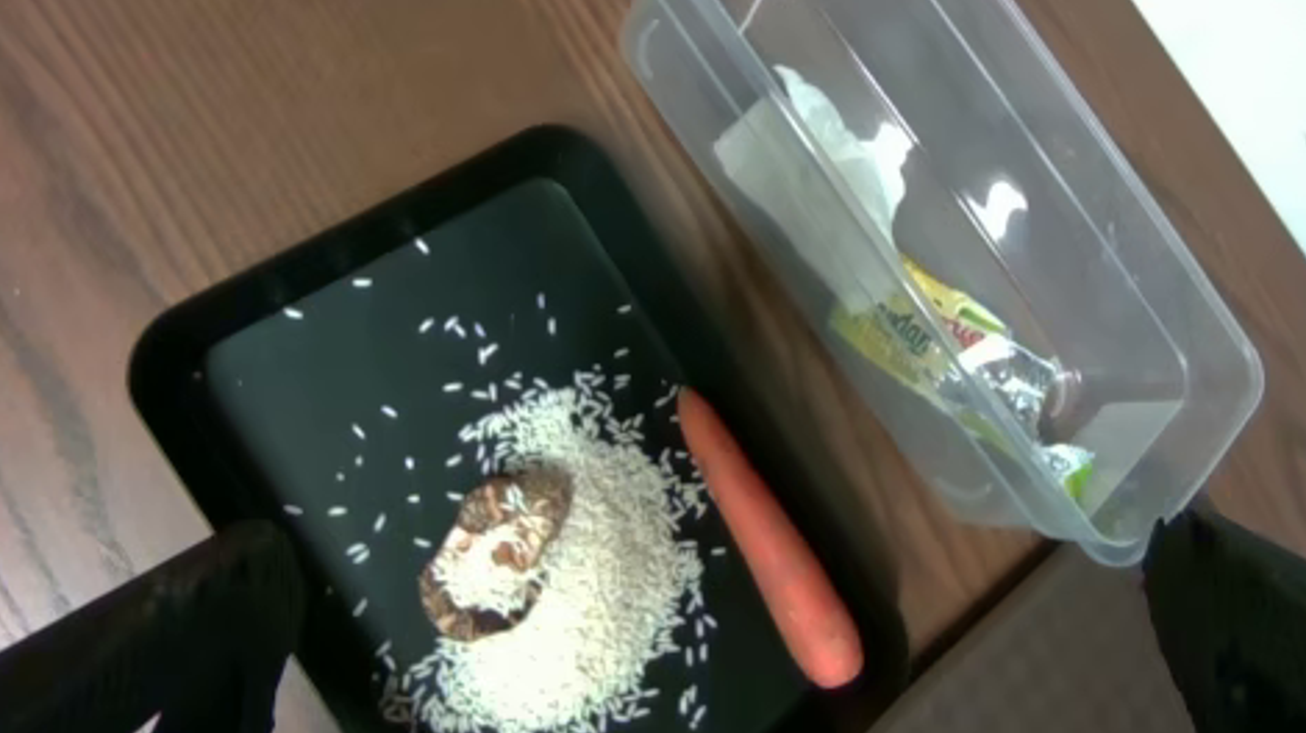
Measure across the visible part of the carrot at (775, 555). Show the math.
Actual size ≈ 13.5 cm
Endpoints: (681, 391), (847, 681)
Size in the image = √((847 - 681)² + (681 - 391)²) = 334 px
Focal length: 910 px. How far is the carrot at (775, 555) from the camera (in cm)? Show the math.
Distance = focal length × actual size / size in the image = 910 × 13.5 / 334 = 36.8 cm
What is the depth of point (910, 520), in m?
0.42
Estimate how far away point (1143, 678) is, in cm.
45.1
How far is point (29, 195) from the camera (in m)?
0.33
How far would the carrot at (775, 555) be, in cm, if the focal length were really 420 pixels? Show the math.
Distance = focal length × actual size / size in the image = 420 × 13.5 / 334 = 17.0 cm
